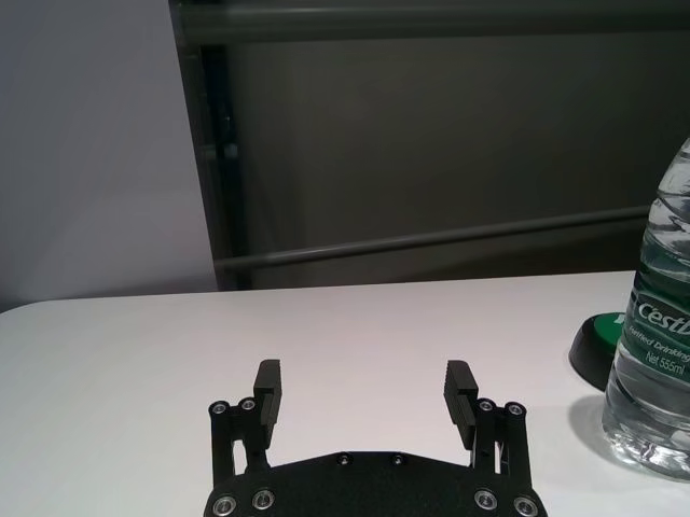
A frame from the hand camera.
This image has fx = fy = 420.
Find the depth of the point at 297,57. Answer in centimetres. 50.2cm
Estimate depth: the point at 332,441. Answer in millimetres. 275mm
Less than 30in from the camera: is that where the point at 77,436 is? yes
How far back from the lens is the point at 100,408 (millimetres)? 314mm
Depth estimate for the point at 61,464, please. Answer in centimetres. 26.7cm
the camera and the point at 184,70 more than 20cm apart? yes
